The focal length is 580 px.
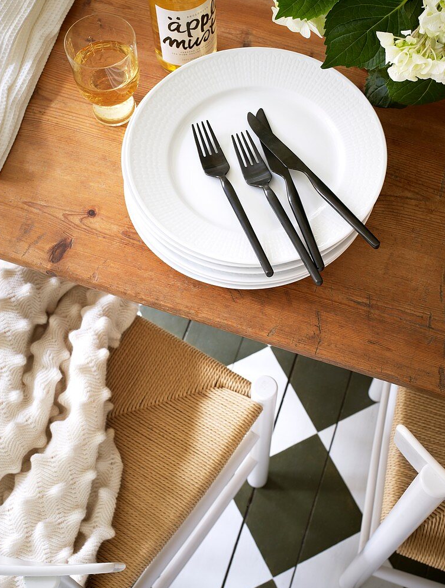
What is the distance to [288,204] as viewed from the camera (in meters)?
0.72

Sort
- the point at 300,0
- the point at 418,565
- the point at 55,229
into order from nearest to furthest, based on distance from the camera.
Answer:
the point at 300,0 < the point at 55,229 < the point at 418,565

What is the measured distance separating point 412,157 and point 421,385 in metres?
0.33

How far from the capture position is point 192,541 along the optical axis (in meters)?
0.95

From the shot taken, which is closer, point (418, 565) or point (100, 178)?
point (100, 178)

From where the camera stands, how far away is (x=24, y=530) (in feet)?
2.37

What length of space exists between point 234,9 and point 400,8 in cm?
36

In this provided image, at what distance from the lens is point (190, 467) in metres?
0.87

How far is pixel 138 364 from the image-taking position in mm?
939

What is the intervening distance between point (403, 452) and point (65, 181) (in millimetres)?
583

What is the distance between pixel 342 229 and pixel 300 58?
0.90 ft

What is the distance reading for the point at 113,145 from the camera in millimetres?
825

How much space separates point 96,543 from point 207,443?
0.71ft

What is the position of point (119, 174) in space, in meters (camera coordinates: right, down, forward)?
(-0.14, -0.17, 0.80)

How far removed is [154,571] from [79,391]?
0.29 m

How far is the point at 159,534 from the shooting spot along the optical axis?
83 centimetres

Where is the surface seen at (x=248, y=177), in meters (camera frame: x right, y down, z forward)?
(0.03, -0.15, 0.74)

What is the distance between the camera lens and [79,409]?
2.59 ft

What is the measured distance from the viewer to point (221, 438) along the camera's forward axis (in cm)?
89

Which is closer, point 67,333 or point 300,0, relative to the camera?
point 300,0

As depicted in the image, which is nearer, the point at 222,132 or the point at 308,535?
the point at 222,132

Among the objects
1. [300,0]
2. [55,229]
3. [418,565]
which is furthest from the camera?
[418,565]

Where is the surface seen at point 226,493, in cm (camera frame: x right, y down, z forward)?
(1, 35, 101)
